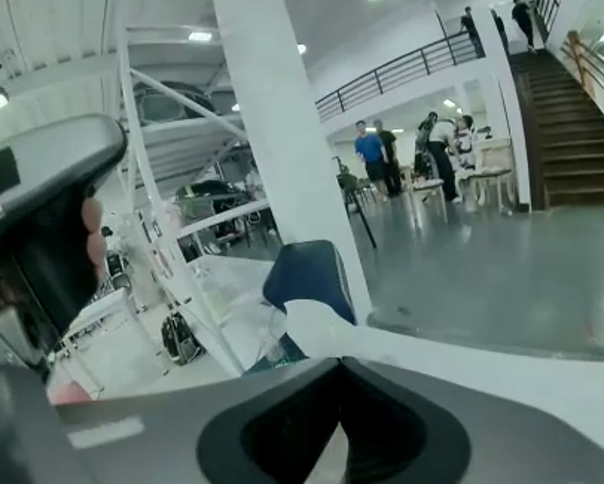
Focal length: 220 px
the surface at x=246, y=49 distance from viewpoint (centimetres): 79.0
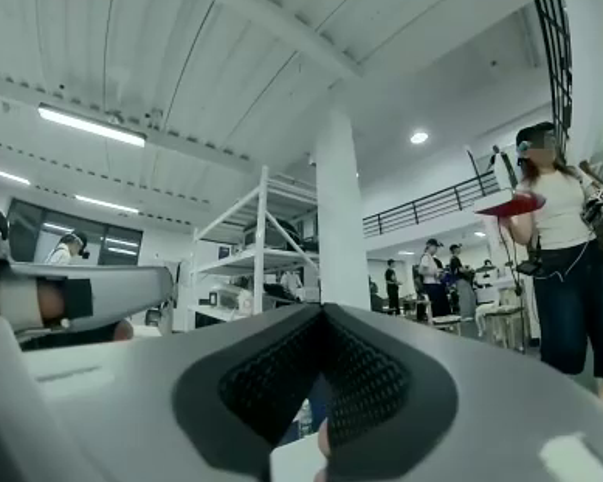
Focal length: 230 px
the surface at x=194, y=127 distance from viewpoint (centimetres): 234.3
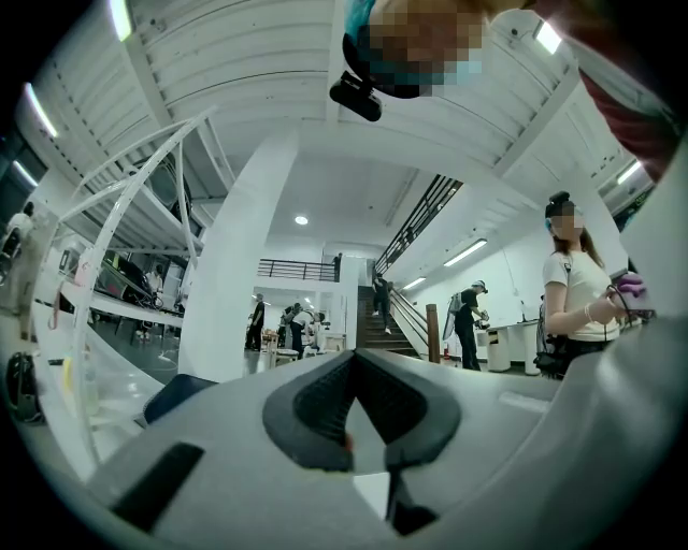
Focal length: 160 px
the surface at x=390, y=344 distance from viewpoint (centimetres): 298.4
